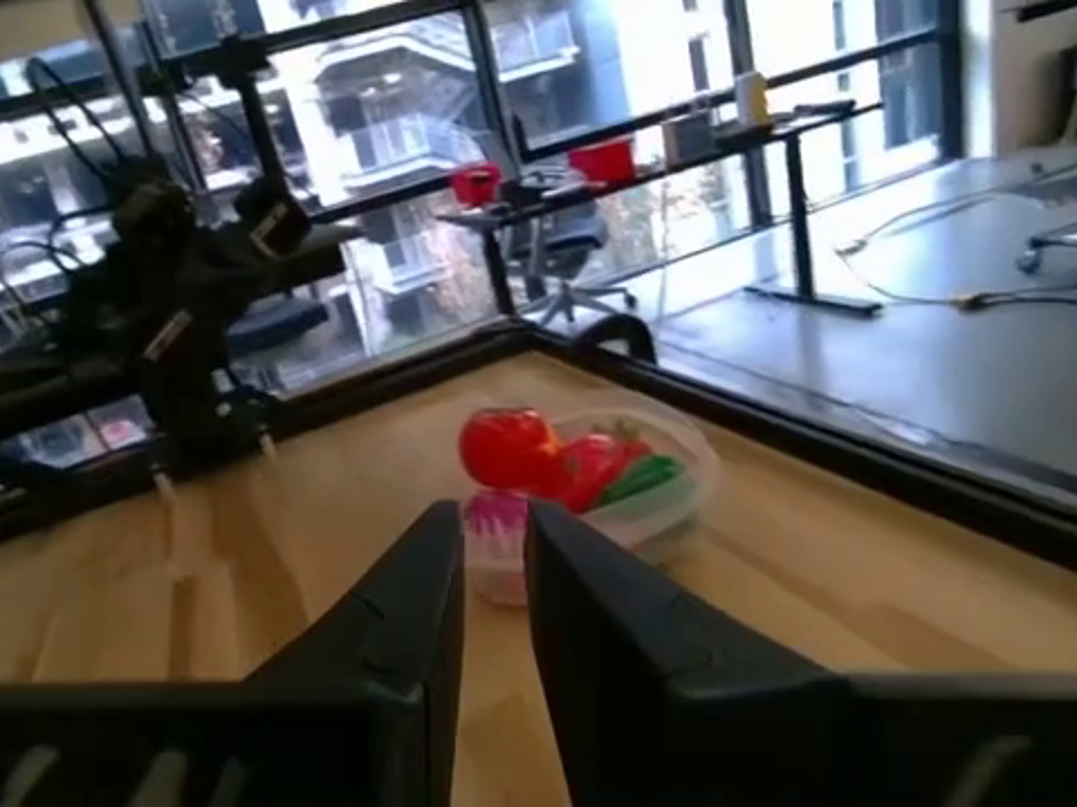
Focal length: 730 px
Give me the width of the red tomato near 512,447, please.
roughly 6.2 cm
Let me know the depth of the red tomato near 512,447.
roughly 42.9 cm
